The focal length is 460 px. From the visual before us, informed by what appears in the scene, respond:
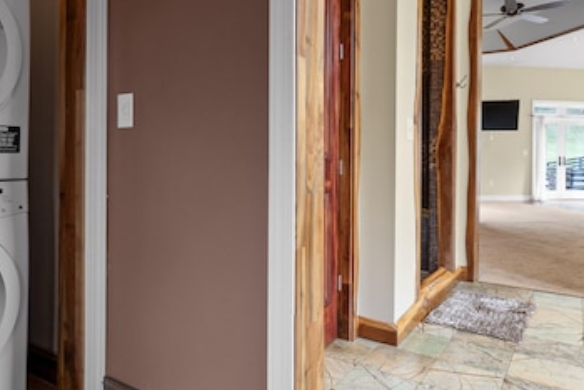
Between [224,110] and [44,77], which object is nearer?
[224,110]

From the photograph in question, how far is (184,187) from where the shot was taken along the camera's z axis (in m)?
1.42

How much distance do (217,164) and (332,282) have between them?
1.32 m

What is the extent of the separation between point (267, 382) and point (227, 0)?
109cm

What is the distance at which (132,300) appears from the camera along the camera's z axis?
1576 mm

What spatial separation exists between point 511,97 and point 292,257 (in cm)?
1020

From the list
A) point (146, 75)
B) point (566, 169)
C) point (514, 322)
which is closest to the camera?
point (146, 75)

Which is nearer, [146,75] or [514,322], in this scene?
[146,75]

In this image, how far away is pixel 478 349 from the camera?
2425mm

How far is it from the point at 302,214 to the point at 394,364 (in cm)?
129

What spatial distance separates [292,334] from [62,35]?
1.29 m

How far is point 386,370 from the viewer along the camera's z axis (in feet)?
7.09

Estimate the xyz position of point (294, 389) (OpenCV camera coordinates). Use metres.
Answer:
(0.00, 0.52, 1.27)

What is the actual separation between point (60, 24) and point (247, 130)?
2.87ft

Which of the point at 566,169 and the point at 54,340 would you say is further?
the point at 566,169

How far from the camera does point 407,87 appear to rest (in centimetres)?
254

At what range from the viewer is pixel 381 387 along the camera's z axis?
79.2 inches

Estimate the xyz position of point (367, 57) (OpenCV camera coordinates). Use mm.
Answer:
(395, -740, 2437)

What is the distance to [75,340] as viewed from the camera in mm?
1652

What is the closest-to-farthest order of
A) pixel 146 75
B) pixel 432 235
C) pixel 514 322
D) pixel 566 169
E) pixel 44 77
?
1. pixel 146 75
2. pixel 44 77
3. pixel 514 322
4. pixel 432 235
5. pixel 566 169

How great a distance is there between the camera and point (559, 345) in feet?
8.24

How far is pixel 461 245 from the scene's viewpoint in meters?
3.66

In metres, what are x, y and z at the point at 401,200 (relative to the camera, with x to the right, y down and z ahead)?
(0.57, 0.02, 2.52)
